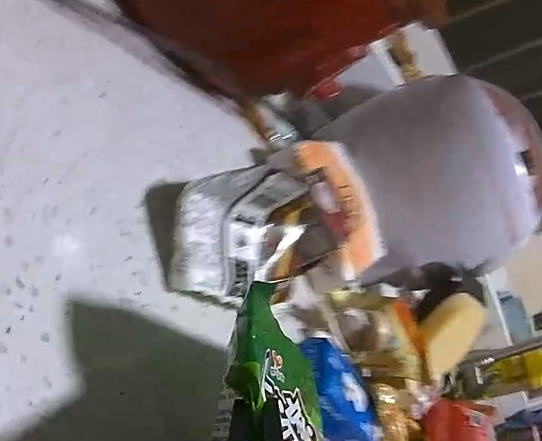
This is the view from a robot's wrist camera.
Farther one, the green snack bag seen at [272, 359] or the point at [178, 19]?
[A] the point at [178, 19] [B] the green snack bag seen at [272, 359]

A

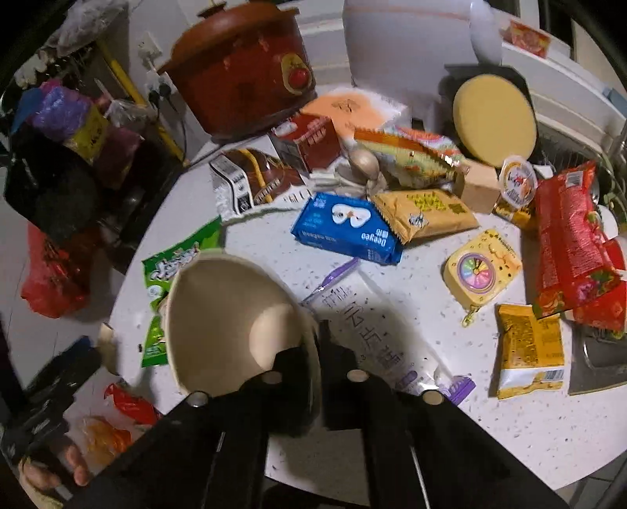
Farther one, the paper cup seen at [231, 313] or the blue wipes pack seen at [349, 227]?
[A] the blue wipes pack [B] the paper cup

A

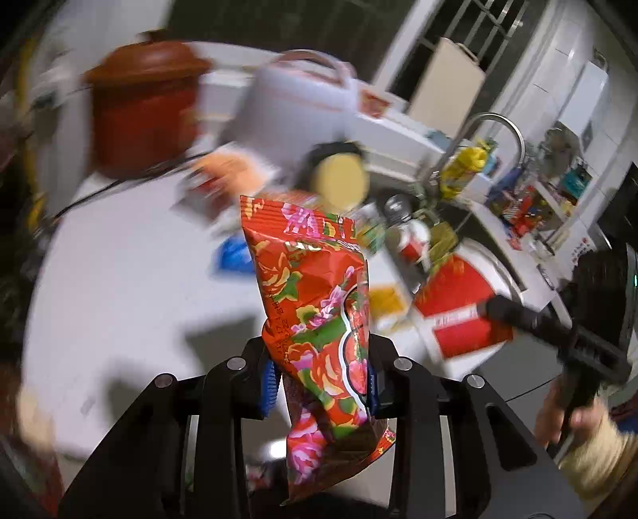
Farther one, the white counter seen at [120, 287] or the brown-red clay pot seen at [148, 115]?
[A] the brown-red clay pot [B] the white counter

A

